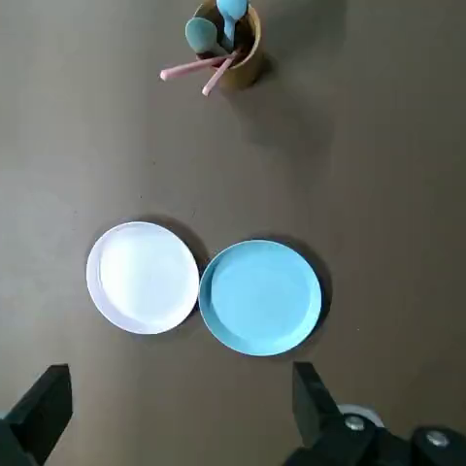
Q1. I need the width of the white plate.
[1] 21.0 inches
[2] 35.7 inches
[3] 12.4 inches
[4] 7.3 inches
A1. [4] 7.3 inches

